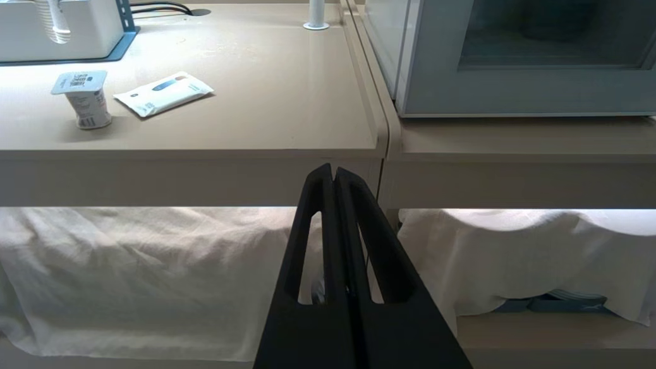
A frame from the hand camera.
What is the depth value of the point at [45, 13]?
66.6 centimetres
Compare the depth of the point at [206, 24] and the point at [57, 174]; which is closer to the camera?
the point at [57, 174]
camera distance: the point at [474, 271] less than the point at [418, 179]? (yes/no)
no
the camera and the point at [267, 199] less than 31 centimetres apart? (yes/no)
no
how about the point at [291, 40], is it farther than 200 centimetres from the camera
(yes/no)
no
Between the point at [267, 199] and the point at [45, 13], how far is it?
51.0 centimetres
